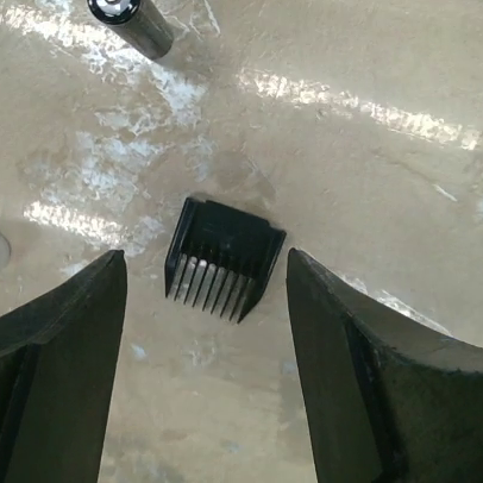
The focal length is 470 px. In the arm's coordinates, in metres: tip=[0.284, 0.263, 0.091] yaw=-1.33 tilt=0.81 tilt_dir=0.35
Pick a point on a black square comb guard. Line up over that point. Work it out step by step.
Black square comb guard: pixel (226, 248)
Where the gripper would land: (224, 233)
Error right in the image ≈ 0.001 m
Error up in the image ≈ -0.007 m
Image right, in the arm's axes = (cos(yaw), sin(yaw)) = (cos(-1.33), sin(-1.33)) = (0.238, -0.971)
Image up, in the arm's axes = (-sin(yaw), cos(yaw)) = (0.971, 0.238)
Move = error right × image right + error up × image up = 0.001 × (0.238, -0.971) + (-0.007) × (0.971, 0.238) = (-0.007, -0.003) m
New position = tip + move = (0.284, 0.263) + (-0.007, -0.003) = (0.277, 0.260) m
Distance to move = √((-0.007)² + (-0.003)²) = 0.008 m
Lined up before the move (within 0.02 m)? 0.008 < 0.02, so yes
